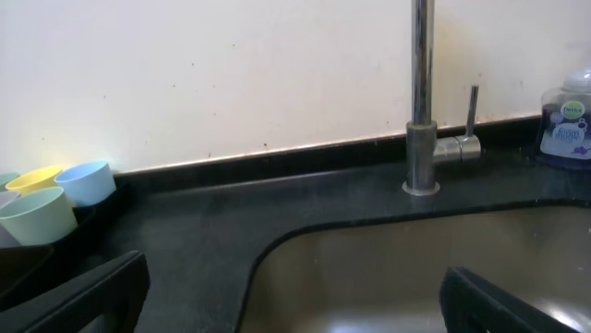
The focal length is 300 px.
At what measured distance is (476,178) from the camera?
0.409 m

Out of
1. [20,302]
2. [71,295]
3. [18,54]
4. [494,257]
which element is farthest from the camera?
[18,54]

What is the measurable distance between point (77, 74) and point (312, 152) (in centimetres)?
38.9

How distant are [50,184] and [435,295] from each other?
59.8cm

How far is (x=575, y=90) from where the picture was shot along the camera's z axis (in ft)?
1.217

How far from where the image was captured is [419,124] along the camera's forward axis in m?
0.363

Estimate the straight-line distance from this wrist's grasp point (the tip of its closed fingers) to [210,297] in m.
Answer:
0.246

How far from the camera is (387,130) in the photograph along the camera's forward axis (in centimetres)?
47.1

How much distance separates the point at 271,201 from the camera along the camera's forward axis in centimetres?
44.7

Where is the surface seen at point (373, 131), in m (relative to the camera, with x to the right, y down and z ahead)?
(0.124, -0.059, 0.474)

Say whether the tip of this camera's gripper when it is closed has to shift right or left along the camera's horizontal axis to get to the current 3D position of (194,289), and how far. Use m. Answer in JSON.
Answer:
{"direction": "left", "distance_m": 0.106}

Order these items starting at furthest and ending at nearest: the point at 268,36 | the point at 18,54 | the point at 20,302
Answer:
the point at 18,54 → the point at 268,36 → the point at 20,302

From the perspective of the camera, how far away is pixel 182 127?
49.3cm

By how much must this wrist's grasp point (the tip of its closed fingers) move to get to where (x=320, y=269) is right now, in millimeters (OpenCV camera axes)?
(34, 92, 286)

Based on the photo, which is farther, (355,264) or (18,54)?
(18,54)

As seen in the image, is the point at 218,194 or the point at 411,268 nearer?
the point at 411,268

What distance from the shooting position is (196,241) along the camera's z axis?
39.5 centimetres

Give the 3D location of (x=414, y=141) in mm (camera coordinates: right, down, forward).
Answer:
(147, -34, 369)

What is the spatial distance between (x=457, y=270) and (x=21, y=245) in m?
0.516

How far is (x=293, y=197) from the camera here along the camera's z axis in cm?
44.4

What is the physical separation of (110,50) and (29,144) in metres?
0.249

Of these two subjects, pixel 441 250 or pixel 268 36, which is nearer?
pixel 441 250

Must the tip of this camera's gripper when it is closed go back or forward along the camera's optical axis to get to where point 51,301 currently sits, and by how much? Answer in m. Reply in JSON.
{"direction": "back", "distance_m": 0.031}

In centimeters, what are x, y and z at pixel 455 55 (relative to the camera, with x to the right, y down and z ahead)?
(22.8, -16.1, 42.3)

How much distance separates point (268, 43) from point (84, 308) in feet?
1.373

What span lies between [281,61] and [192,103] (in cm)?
15.4

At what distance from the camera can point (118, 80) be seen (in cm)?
46.9
